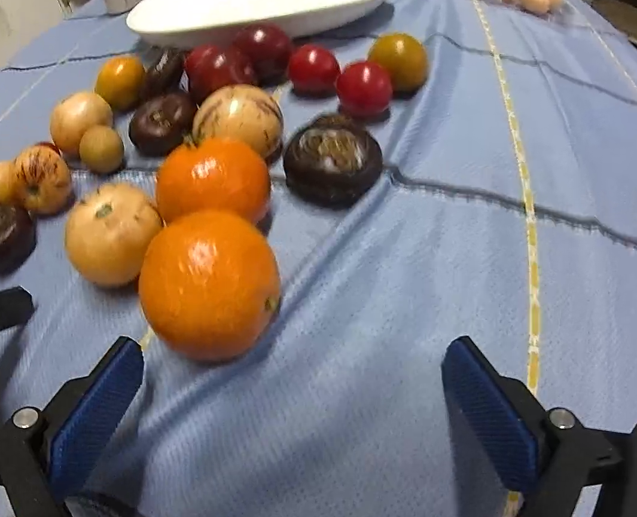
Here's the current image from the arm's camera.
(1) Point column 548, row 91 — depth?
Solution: 20.9 centimeters.
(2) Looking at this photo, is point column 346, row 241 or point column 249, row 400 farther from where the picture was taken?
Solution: Point column 346, row 241.
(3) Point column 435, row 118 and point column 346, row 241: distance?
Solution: 10.1 centimeters.
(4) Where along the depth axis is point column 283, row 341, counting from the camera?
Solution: 12.8 centimeters.
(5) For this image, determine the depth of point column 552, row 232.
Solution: 14.6 centimeters.
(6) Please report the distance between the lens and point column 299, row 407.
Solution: 11.5 centimeters.
